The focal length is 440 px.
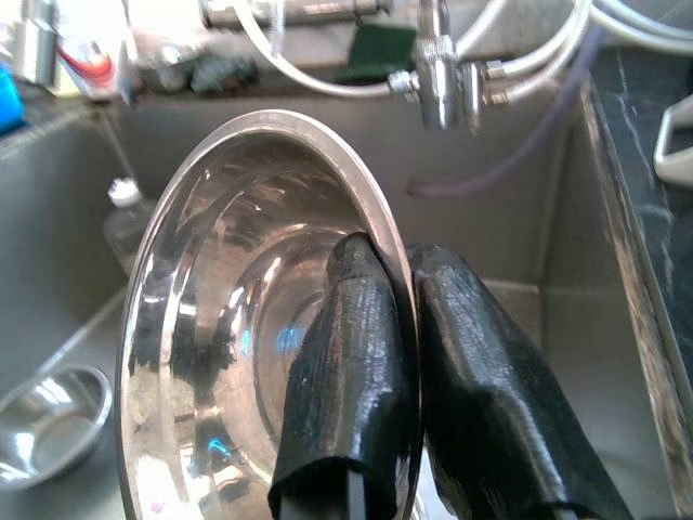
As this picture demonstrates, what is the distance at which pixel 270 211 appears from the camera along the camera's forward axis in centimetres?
16.4

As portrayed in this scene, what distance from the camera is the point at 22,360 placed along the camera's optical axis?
46.1 cm

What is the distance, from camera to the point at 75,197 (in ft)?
1.650

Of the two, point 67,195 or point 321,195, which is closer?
point 321,195

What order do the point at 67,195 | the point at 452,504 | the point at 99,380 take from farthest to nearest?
the point at 67,195
the point at 99,380
the point at 452,504

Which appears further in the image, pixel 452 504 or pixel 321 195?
pixel 321 195

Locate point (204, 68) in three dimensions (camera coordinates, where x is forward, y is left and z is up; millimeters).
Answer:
(465, 154, 194)

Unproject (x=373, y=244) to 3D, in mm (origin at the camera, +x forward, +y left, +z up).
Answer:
(83, -5, 1)

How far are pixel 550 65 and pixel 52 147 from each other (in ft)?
1.636

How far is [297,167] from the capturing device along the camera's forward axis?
138 millimetres

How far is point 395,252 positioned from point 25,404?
49.5cm

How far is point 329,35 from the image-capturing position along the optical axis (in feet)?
1.386

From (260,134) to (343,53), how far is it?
13.78 inches

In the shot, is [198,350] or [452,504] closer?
[452,504]

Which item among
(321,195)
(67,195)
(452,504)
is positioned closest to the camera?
(452,504)

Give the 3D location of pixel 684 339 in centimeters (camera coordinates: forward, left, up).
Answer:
(13.7, -10.8, -2.9)

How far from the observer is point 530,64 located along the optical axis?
25.8cm

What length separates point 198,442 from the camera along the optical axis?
0.166m

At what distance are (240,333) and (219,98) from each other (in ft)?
1.171

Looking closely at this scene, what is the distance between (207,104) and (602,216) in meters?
0.399

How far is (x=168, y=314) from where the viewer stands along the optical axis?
17.8 centimetres

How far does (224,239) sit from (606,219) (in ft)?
0.566

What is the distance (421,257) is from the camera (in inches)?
3.18
